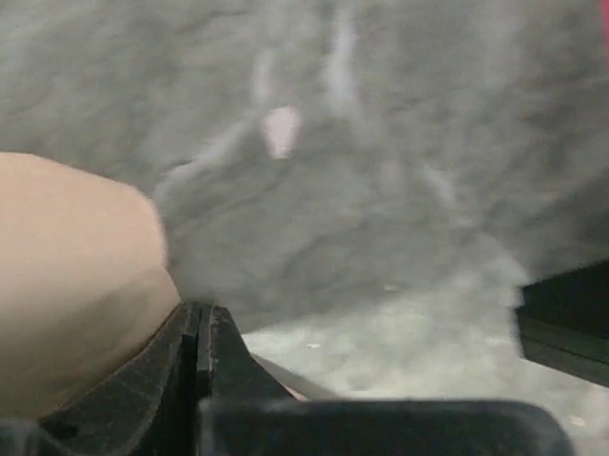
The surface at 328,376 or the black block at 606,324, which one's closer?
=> black block at 606,324
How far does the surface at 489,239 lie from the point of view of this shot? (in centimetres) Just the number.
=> 14.2
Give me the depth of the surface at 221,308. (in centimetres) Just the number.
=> 13.9
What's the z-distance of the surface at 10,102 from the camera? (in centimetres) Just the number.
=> 12.9
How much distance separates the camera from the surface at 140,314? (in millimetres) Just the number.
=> 149
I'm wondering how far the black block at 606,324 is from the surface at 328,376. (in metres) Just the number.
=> 0.065
